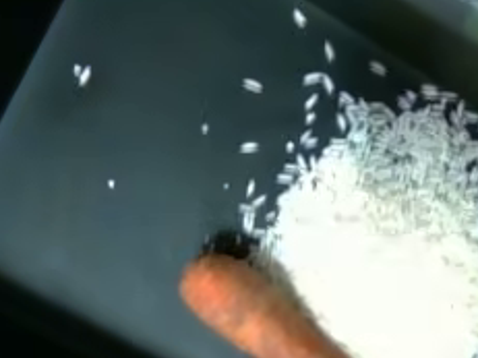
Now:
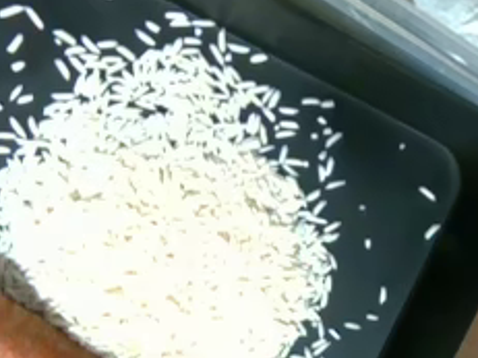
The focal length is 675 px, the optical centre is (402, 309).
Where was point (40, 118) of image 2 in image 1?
[319, 156]
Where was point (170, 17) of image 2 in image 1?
[425, 88]
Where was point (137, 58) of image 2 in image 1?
[396, 117]
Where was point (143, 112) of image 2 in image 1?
[395, 158]
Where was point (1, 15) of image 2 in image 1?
[305, 81]
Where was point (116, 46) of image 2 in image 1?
[383, 107]
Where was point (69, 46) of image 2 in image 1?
[348, 104]
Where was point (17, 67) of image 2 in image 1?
[310, 118]
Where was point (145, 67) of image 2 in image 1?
[402, 124]
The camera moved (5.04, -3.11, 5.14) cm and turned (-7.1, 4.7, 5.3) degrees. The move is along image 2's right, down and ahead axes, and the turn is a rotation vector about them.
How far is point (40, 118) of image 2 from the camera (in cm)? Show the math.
Match in image 1: (319, 156)
Lens distortion: small
With the camera's turn undone = (319, 156) rotated by (7.1, -4.7, -5.3) degrees = (239, 74)
Disparity in x = 239 - 40 = 199 px
Pixels from centre = 239 - 402 = -163 px
Depth = (focal length * move right - pixels from centre * move ahead) / disparity = (675 * 5.04 - (-163) * 5.14) / 199 = (3402 - (-837.82)) / 199 = 4239.82 / 199 = 21.3 cm
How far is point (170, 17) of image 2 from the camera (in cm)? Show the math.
Match in image 1: (425, 88)
Lens distortion: small
With the camera's turn undone = (425, 88) rotated by (7.1, -4.7, -5.3) degrees = (344, -8)
Disparity in x = 344 - 170 = 174 px
Pixels from centre = 344 - 402 = -58 px
Depth = (focal length * move right - pixels from centre * move ahead) / disparity = (675 * 5.04 - (-58) * 5.14) / 174 = (3402 - (-298.12)) / 174 = 3700.12 / 174 = 21.3 cm
